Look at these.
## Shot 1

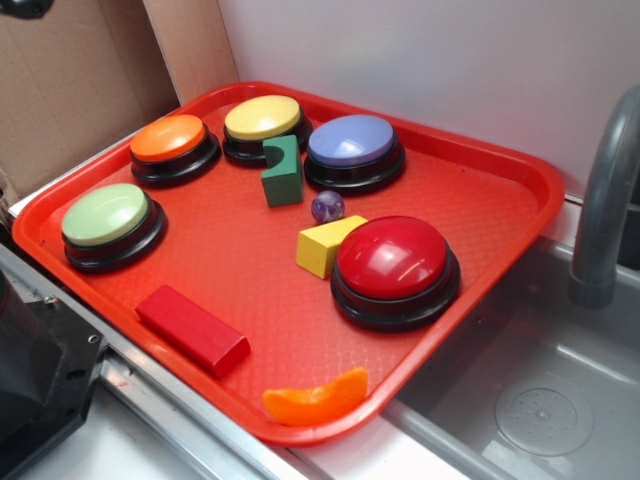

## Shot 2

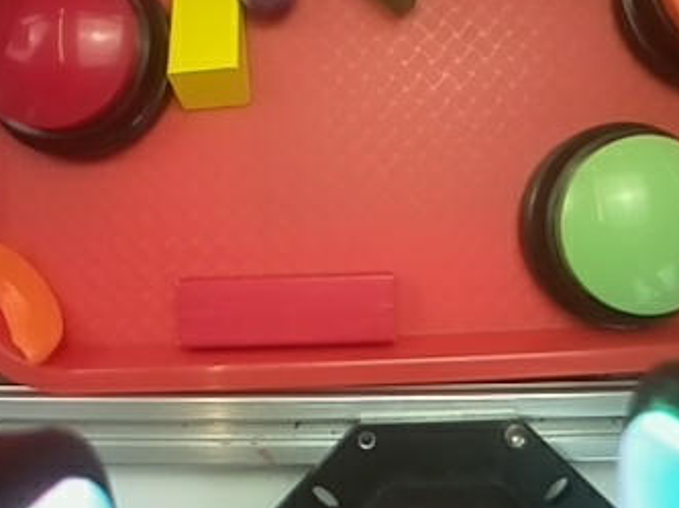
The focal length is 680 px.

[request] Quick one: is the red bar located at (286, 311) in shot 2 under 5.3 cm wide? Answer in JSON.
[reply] {"estimate": true}
